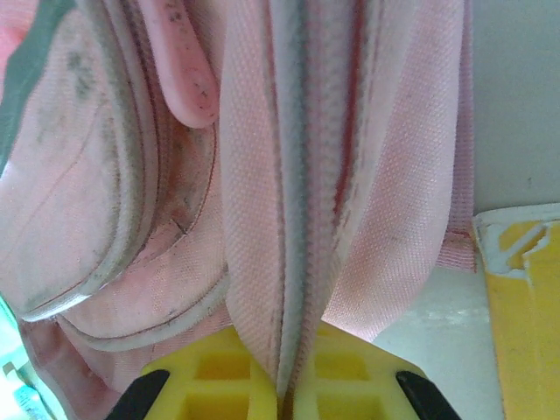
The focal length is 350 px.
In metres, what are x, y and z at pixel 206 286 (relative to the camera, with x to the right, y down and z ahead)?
(-0.023, 0.025, 0.111)

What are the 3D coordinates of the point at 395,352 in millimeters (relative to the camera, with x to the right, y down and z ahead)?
(45, 54, 129)

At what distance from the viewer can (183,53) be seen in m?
0.086

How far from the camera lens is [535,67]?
3.11 inches

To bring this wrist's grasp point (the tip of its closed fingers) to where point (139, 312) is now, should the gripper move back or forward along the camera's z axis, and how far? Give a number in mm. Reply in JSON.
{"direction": "forward", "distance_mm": 39}

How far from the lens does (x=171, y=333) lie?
126mm

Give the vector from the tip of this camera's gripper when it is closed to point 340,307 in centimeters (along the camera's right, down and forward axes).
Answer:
(1.8, -0.4, 1.0)

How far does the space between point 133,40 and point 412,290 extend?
10.2 cm

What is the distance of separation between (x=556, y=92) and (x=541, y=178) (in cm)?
2.1

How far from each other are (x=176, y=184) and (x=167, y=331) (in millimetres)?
56

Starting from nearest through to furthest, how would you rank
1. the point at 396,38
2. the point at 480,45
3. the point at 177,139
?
the point at 396,38 < the point at 480,45 < the point at 177,139

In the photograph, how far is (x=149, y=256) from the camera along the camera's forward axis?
124 millimetres

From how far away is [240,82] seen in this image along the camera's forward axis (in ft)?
0.198

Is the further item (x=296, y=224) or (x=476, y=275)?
(x=476, y=275)

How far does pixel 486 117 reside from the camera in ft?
0.288

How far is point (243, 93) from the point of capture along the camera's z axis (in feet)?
0.199

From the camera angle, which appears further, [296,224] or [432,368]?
[432,368]

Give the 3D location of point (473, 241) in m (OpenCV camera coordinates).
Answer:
(0.056, 0.009, 0.097)

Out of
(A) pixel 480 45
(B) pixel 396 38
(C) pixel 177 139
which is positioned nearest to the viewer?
(B) pixel 396 38

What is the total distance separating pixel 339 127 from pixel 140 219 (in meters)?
0.073

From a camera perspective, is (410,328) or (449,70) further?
(410,328)

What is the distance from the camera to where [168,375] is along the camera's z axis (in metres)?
0.062

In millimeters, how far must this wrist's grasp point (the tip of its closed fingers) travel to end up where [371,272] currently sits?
30

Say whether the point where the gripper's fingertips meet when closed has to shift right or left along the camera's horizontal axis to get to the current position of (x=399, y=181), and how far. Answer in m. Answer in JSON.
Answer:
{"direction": "right", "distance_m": 0.029}

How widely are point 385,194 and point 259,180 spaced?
0.128ft

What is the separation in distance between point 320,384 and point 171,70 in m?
0.078

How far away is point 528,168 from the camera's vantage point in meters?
0.087
